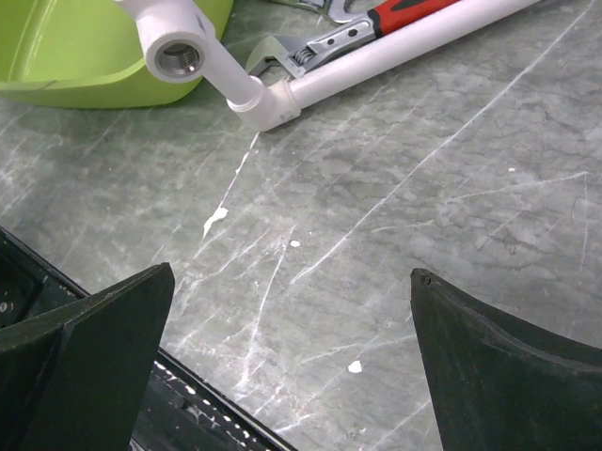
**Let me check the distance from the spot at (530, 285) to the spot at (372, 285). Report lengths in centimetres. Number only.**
10.6

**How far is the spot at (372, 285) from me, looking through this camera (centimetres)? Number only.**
30.6

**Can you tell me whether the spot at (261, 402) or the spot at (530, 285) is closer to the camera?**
spot at (530, 285)

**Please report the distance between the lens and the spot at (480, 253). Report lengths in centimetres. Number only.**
28.5

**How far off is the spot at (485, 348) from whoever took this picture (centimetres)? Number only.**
8.5

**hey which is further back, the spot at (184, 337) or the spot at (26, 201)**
spot at (26, 201)

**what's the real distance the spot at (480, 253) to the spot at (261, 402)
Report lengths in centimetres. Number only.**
19.7

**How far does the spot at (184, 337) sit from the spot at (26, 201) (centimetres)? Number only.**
27.8

